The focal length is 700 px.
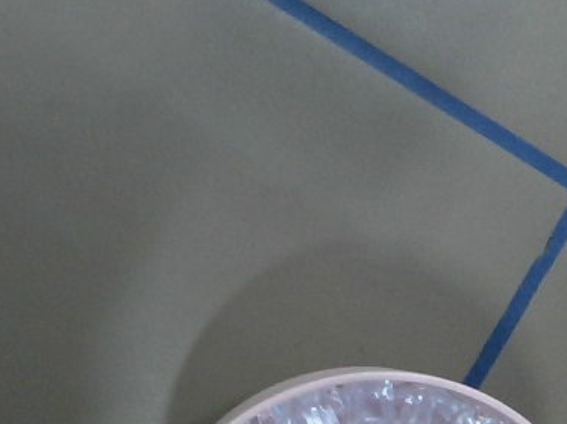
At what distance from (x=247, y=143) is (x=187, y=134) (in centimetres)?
3.2

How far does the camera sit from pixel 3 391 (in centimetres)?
35.2

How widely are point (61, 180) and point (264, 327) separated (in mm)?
131

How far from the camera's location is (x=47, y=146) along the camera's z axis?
35.2cm

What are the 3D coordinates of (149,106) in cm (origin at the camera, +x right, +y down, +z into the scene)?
(-6.9, -5.5, 35.9)

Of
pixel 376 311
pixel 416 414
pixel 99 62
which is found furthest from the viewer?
pixel 376 311

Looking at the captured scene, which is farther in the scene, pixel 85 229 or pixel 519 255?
pixel 519 255

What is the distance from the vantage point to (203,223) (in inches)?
14.38

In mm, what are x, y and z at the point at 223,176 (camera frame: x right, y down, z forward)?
(-31, -19, 366)

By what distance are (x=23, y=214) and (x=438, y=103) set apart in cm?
22.6

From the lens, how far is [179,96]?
361mm

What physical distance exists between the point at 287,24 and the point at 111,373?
0.670 ft

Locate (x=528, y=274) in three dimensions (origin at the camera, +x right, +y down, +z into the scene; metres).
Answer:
(0.133, 0.034, 0.394)

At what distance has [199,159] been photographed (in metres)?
0.364

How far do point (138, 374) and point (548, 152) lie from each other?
25.1 centimetres

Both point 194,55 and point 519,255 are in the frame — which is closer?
point 194,55

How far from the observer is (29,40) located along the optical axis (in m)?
0.348

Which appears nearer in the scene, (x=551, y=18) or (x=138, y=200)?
(x=138, y=200)

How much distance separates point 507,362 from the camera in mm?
393

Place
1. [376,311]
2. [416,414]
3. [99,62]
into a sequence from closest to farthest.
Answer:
[416,414] < [99,62] < [376,311]

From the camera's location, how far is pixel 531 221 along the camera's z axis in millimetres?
393

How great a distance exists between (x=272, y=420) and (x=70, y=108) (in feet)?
0.603

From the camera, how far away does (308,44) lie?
1.216 ft
